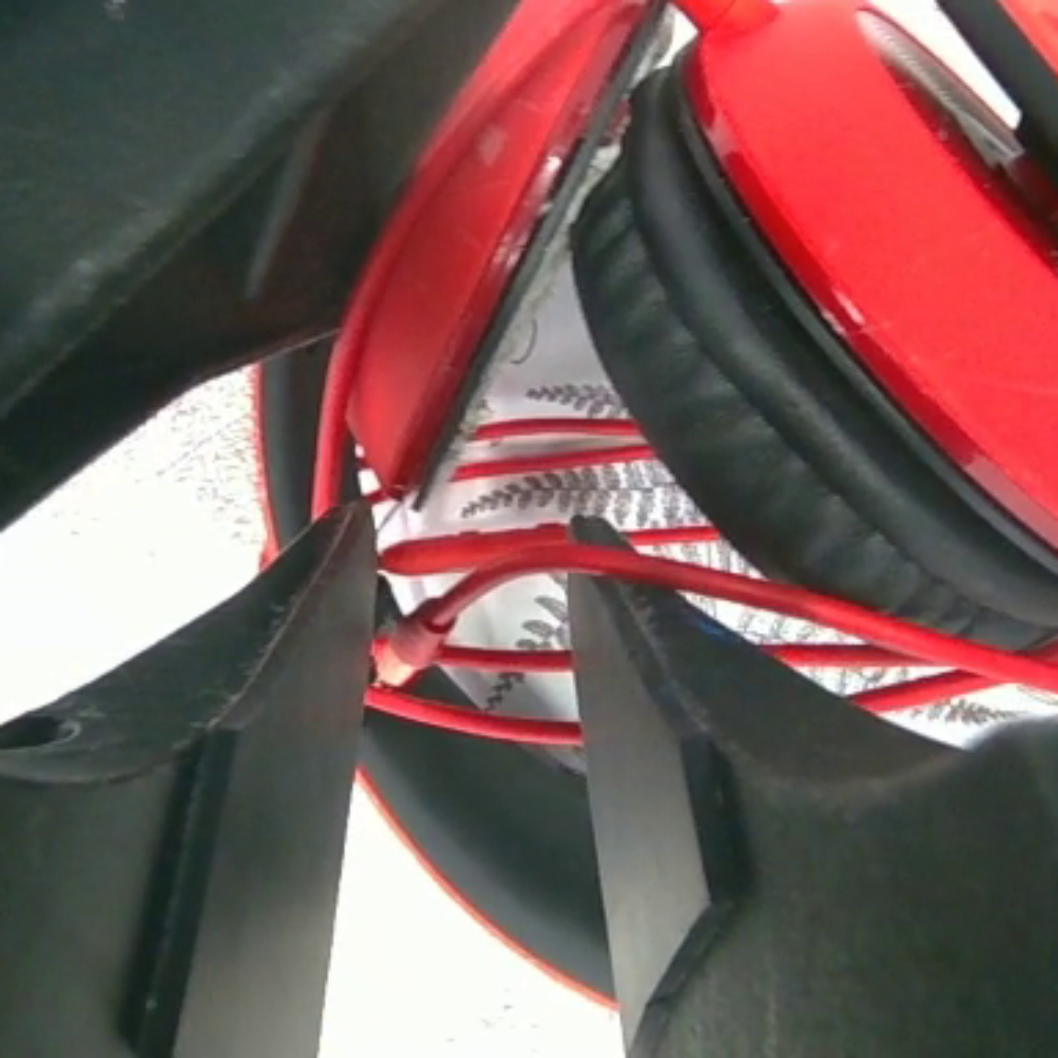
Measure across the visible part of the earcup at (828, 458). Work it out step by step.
Physical span ≈ 6.7 cm
Edges: (597, 188), (984, 640)
Span in pixels = √((984 − 597)² + (640 − 188)²) = 595 px
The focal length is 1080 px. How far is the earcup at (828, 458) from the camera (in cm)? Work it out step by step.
Depth = focal length × physical span ÷ span in pixels = 1080 × 6.7 ÷ 595 = 12.2 cm
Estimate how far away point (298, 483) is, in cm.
16.8
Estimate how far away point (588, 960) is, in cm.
19.0
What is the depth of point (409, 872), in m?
0.238
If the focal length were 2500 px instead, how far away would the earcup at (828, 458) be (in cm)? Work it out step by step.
Depth = focal length × physical span ÷ span in pixels = 2500 × 6.7 ÷ 595 = 28.2 cm
